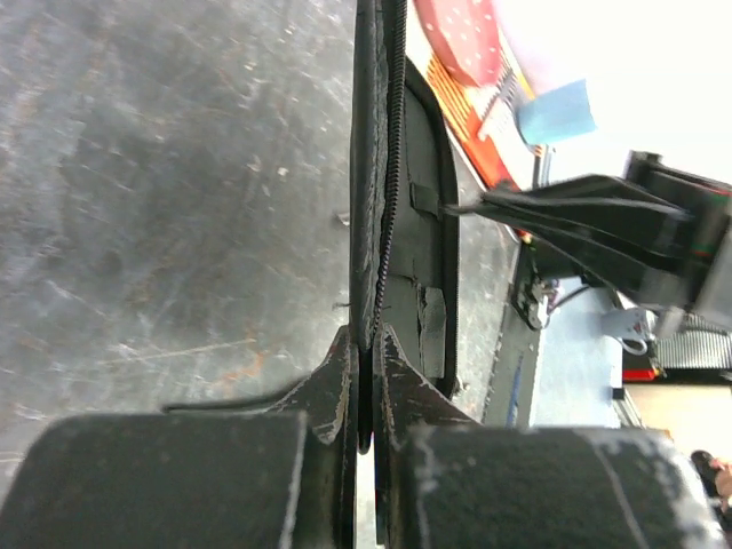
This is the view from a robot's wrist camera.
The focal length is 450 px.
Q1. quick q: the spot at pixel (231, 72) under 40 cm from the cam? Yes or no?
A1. Yes

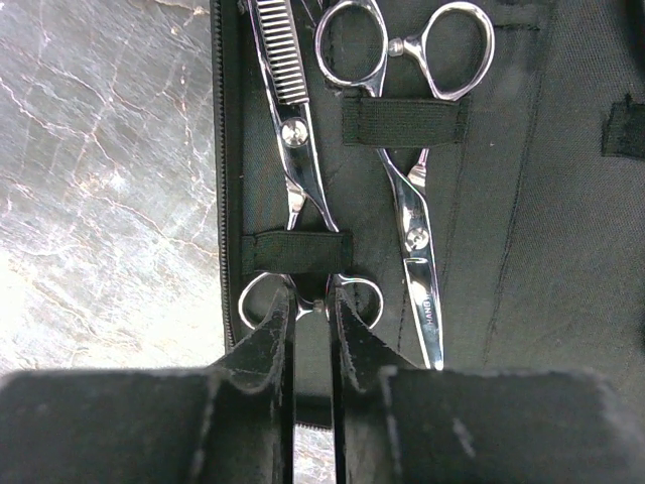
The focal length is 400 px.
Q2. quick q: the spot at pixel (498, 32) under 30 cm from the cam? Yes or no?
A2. Yes

